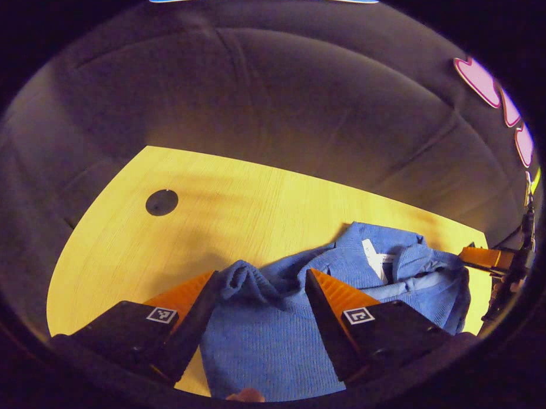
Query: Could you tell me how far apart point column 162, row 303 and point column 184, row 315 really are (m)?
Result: It comes to 0.02 metres.
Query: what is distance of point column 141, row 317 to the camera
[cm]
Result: Roughly 6 centimetres from the viewpoint.
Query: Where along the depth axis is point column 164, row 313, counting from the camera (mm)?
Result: Maybe 68 millimetres.
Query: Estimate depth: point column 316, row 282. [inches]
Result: About 5 inches.
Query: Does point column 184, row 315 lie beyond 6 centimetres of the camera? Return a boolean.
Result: true
